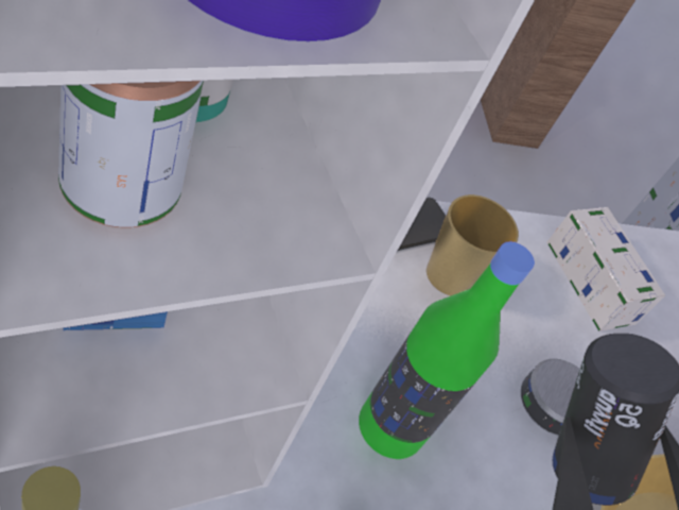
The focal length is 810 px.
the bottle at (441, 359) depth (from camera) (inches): 27.6
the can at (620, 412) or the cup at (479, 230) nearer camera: can
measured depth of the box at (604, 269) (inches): 40.0
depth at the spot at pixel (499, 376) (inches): 37.3
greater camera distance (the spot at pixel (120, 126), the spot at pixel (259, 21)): spot at pixel (120, 126)
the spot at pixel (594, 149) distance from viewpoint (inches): 110.5
